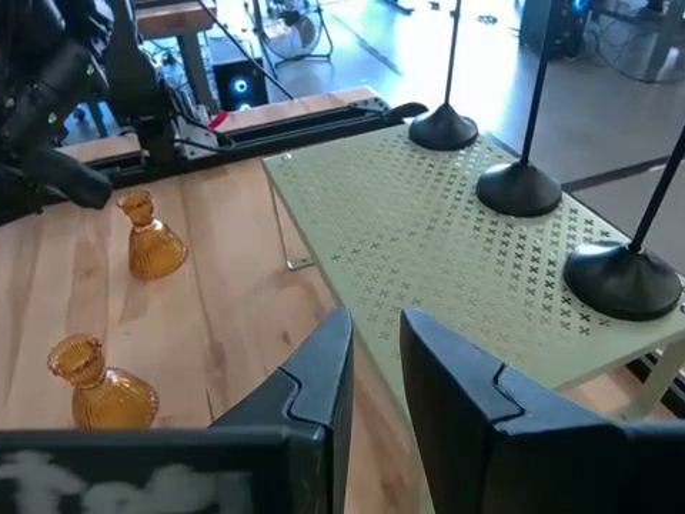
Operator: Which is further off, the spot at (474, 70) or the spot at (635, 266)?
[A] the spot at (474, 70)
[B] the spot at (635, 266)
Robot: [A] the spot at (474, 70)
Operator: Please report the distance between the lens and the spot at (126, 206).
[A] 1061 mm
[B] 502 mm
[C] 2243 mm
Robot: [B] 502 mm
Operator: The spot at (384, 370) — depth?
[A] 865 mm
[B] 150 mm
[C] 269 mm
[D] 483 mm
Robot: [C] 269 mm
Operator: The spot at (568, 223) and the spot at (117, 104): which one is nearer to the camera?
[A] the spot at (117, 104)
[B] the spot at (568, 223)
Robot: [B] the spot at (568, 223)
Operator: Where along the depth axis is the spot at (201, 37), counting from the camera?
[A] 5997 mm
[B] 1594 mm
[C] 3092 mm
[D] 822 mm
Robot: [B] 1594 mm
